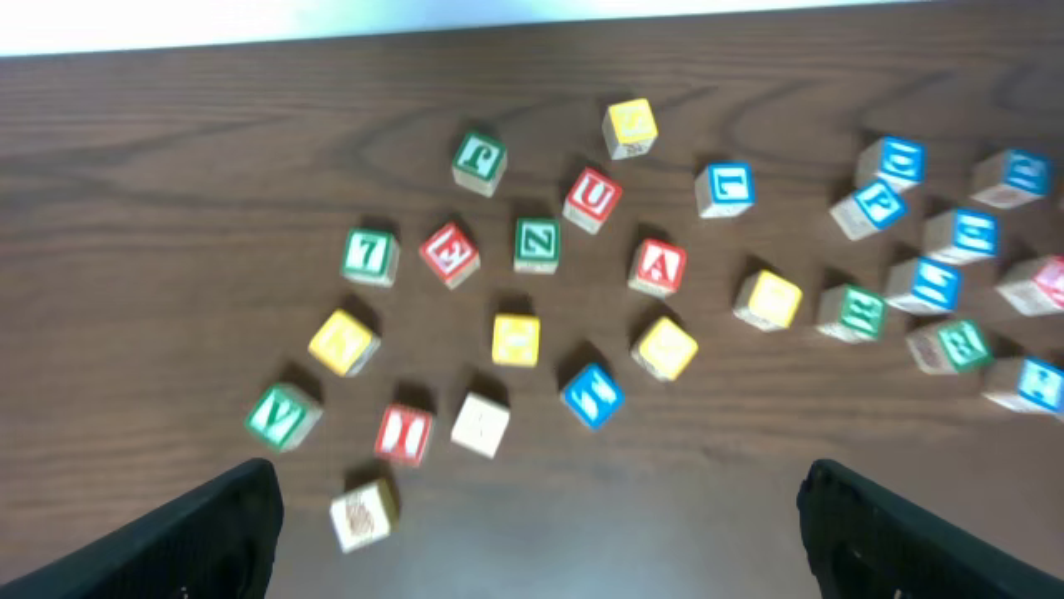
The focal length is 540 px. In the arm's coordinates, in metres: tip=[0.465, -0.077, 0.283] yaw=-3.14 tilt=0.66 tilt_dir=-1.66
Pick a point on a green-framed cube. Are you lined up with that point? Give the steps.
Green-framed cube: pixel (537, 232)
Where the gripper would land if lowered straight down: (505, 432)
Gap right in the image ≈ 0.019 m
Gap up in the image ≈ 0.133 m
Image right, in the arm's axes = (cos(yaw), sin(yaw)) = (cos(-3.14), sin(-3.14)) = (-1.000, -0.002)
Image up, in the arm's axes = (-sin(yaw), cos(yaw)) = (0.002, -1.000)
Move = gap right · image right + gap up · image up = 0.019 · (-1.000, -0.002) + 0.133 · (0.002, -1.000) = (-0.019, -0.133) m
Target = tip + move = (0.465, -0.077) + (-0.019, -0.133) = (0.446, -0.210) m
Length of the move = √((-0.019)² + (-0.133)²) = 0.134 m
Lined up (within 0.02 m)? 0.134 ≥ 0.02, so no
